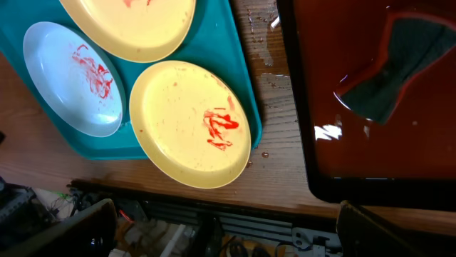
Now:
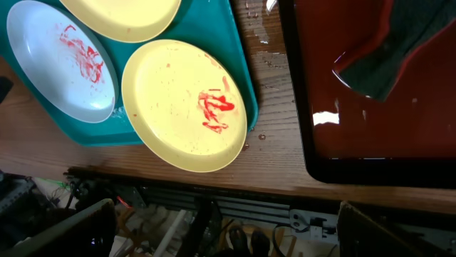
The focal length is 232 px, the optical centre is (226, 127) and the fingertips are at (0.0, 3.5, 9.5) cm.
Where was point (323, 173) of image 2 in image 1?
[326, 191]
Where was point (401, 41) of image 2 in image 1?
[399, 69]
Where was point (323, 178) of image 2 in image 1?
[325, 196]
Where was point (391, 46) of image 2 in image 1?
[390, 72]
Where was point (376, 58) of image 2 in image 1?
[376, 84]
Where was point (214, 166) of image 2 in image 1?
[218, 183]
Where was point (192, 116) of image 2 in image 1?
[197, 133]
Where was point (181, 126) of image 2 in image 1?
[186, 142]
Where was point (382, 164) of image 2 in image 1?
[384, 184]
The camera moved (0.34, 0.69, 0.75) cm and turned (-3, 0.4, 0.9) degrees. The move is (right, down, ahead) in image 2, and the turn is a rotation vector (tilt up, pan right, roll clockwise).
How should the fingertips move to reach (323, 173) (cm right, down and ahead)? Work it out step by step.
Same point in image 1: (326, 191)
Lens distortion: small
Corrected for the turn = (326, 191) rotated by (3, -0.4, -0.9) degrees = (324, 176)
Parallax in y = 176 − 173 = 3 px, too small to triangulate
Depth ≈ 28.6 cm
Right of the camera = (x − centre x) × depth / focal length = (323 − 226) × 28.6 / 232 = 12.0 cm
Down from the camera = (y − centre y) × depth / focal length = (173 − 127) × 28.6 / 232 = 5.7 cm
From the fingertips = (right, down, depth) − fingertips = (12.0, 5.7, 28.6) − (0.0, 3.5, 9.5) = (12.0, 2.2, 19.1) cm
Between the fingers? no
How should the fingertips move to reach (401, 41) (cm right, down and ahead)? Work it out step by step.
Same point in image 1: (399, 69)
Lens distortion: small, but the point shifts too little to triangulate reliably
Depth ≈ 18.0 cm
Right of the camera ≈ 13.8 cm
Down from the camera ≈ -6.7 cm
From the fingertips = (right, down, depth) − fingertips = (13.8, -6.7, 18.0) − (0.0, 3.5, 9.5) = (13.8, -10.2, 8.5) cm
Between the fingers? no
